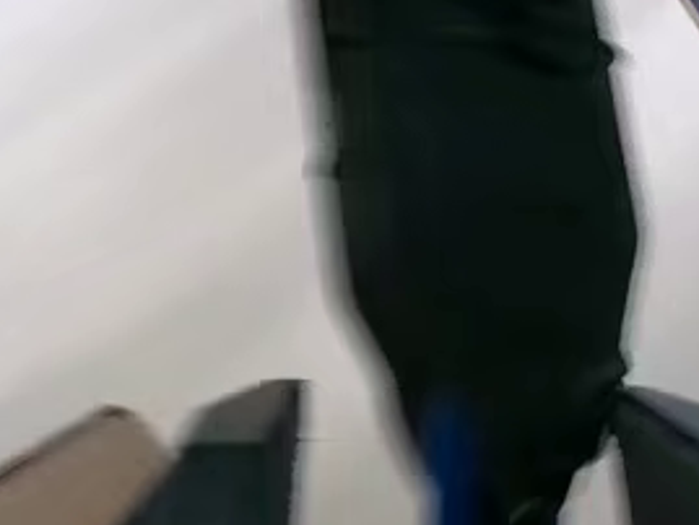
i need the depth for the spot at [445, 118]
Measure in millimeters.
97 millimetres

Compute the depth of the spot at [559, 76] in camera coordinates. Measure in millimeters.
99 millimetres

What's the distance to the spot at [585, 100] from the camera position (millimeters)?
99 millimetres

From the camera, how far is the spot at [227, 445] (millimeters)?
88 millimetres

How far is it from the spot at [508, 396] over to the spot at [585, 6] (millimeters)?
39 millimetres

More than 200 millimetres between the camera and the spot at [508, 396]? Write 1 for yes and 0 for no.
0

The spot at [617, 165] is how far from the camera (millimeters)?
99 millimetres

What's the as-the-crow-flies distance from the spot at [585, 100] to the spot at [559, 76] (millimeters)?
3 millimetres

